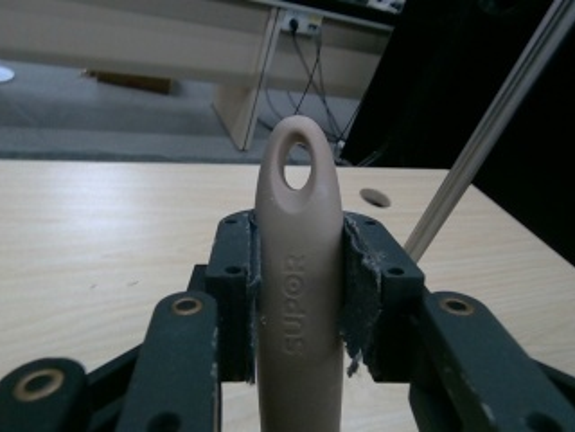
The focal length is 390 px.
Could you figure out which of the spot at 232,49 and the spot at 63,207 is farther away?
the spot at 232,49

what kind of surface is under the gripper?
a light wood-grain tabletop

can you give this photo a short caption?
a dark robot gripper holds a beige supor handle upright over a table.

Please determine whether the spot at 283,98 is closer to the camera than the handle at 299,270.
no

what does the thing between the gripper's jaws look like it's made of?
smooth beige plastic

